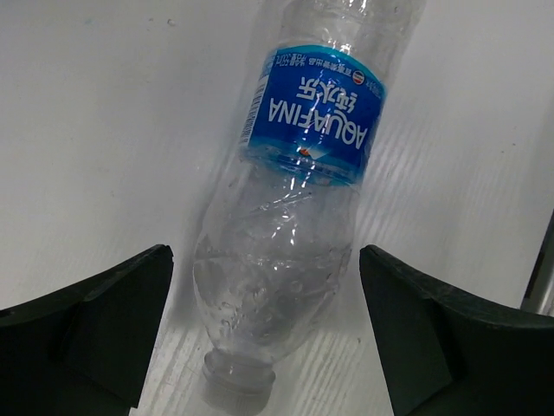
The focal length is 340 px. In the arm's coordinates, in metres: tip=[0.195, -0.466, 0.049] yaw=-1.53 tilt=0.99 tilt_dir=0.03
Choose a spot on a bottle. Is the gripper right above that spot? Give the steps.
Bottle: at (272, 256)
Spot straight below the gripper: (266, 249)
Gap right in the picture ≈ 0.003 m
Gap up in the picture ≈ -0.003 m
Picture right, in the arm's axes = (cos(yaw), sin(yaw)) = (cos(-1.53), sin(-1.53)) = (0.041, -0.999)
Picture up, in the arm's axes = (-sin(yaw), cos(yaw)) = (0.999, 0.041)
Move = gap right × picture right + gap up × picture up = 0.003 × (0.041, -0.999) + (-0.003) × (0.999, 0.041) = (-0.003, -0.003) m
Goal = tip + move = (0.195, -0.466) + (-0.003, -0.003) = (0.192, -0.469) m
Length of the move = √((-0.003)² + (-0.003)²) = 0.004 m
Lined up (within 0.02 m)? 0.004 < 0.02, so yes
